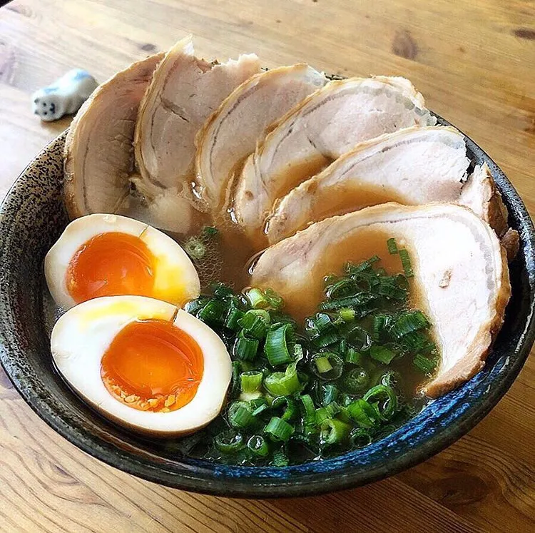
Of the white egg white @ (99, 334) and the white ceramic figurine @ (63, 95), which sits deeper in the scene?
white ceramic figurine

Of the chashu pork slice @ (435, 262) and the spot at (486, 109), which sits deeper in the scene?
spot at (486, 109)

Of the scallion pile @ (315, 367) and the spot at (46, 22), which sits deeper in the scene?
spot at (46, 22)

